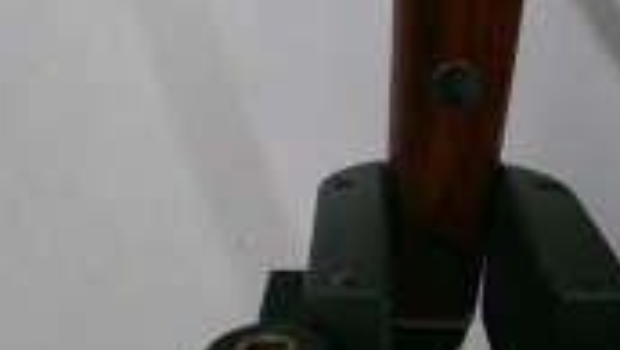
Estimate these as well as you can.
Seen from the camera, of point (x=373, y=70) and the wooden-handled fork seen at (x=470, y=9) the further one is point (x=373, y=70).
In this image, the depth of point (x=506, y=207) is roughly 9cm.
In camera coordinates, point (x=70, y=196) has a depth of 19cm.
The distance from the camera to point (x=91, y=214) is 19cm.
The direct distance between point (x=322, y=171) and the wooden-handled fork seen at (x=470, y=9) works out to 11cm.
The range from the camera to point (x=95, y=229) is 19cm.
